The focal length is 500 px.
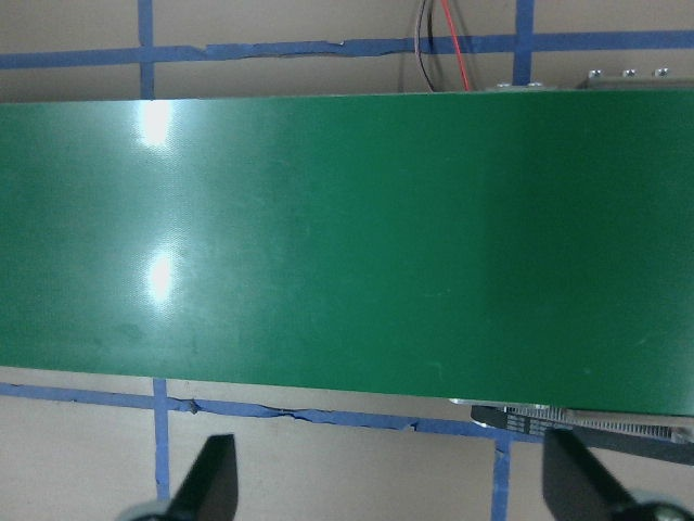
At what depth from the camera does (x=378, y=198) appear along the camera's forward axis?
24.3 cm

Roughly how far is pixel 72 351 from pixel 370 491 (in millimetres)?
211

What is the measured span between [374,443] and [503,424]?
9.9 cm

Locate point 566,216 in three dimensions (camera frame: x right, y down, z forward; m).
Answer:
(0.099, -0.020, 0.230)

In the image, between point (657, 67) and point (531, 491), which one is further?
point (531, 491)

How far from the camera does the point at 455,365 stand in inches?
9.71

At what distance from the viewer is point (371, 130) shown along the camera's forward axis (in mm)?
238

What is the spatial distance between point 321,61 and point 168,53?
102mm

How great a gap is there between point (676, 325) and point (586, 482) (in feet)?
0.477

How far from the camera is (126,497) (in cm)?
37.6

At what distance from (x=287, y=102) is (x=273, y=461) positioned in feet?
0.805

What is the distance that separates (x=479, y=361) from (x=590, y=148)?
4.37 inches

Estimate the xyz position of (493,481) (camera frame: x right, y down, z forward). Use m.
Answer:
(0.094, 0.146, 0.329)

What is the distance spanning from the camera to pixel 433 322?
246 millimetres

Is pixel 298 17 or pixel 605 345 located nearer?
pixel 605 345

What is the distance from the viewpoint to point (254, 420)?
0.351 metres

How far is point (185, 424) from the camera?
360 mm

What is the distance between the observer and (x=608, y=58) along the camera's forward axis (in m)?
0.283

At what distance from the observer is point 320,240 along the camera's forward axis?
250 mm

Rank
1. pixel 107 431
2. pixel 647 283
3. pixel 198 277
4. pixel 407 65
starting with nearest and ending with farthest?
1. pixel 647 283
2. pixel 198 277
3. pixel 407 65
4. pixel 107 431

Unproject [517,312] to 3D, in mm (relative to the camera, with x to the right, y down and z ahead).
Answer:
(79, 25, 239)

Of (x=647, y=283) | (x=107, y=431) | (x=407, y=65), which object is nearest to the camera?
(x=647, y=283)
